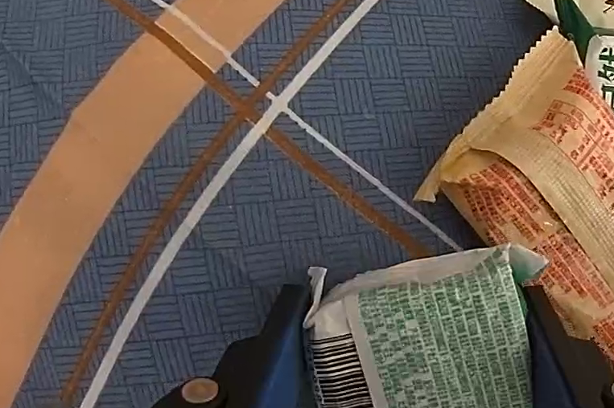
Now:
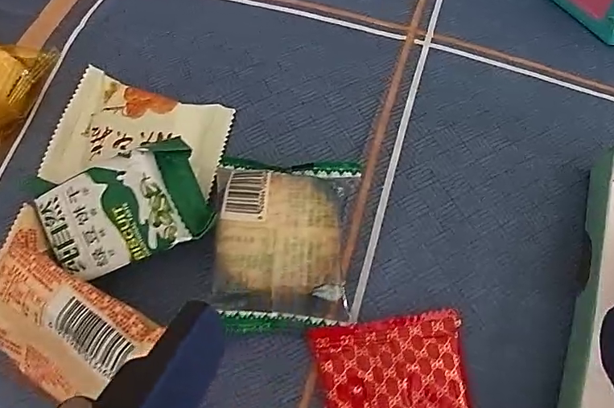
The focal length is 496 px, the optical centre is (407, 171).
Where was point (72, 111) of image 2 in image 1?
out of view
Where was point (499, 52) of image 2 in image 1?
out of view
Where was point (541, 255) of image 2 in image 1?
out of view
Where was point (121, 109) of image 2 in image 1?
out of view
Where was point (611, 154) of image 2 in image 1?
out of view
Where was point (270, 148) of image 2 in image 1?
out of view
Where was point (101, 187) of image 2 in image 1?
out of view
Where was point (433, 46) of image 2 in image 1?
out of view
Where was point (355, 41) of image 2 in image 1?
out of view
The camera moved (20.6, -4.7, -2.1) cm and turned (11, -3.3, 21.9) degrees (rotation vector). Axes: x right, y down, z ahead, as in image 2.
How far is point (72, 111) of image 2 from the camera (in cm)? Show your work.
Match in image 1: out of view, so can't triangulate
Depth ≈ 20.3 cm
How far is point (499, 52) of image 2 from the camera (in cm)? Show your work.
Match in image 1: out of view, so can't triangulate
Depth ≈ 27.0 cm
